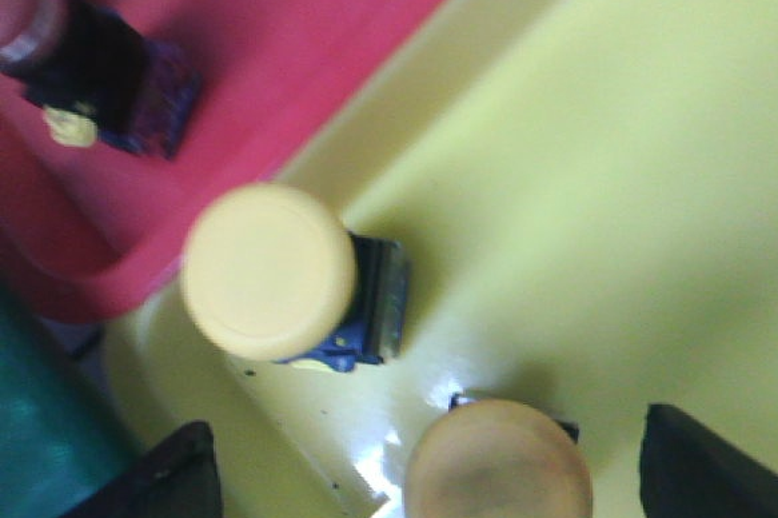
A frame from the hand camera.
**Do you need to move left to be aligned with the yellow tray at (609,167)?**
Nope.

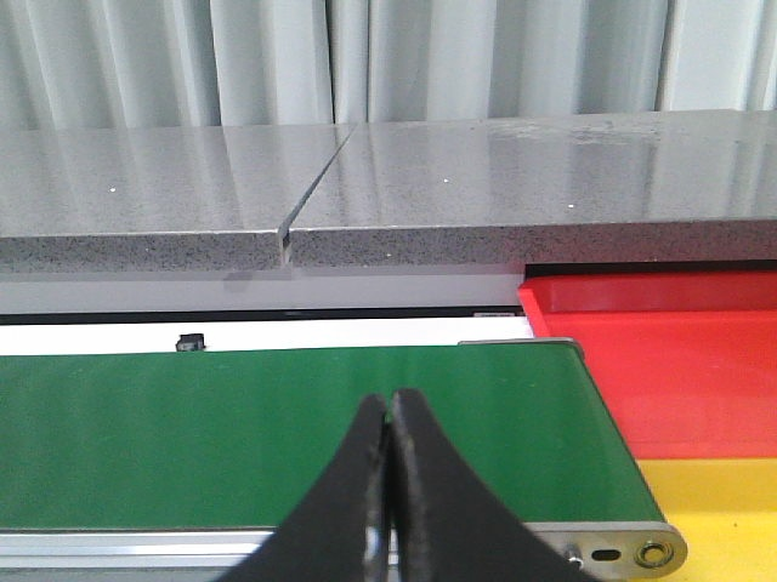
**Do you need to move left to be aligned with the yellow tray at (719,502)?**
Nope.

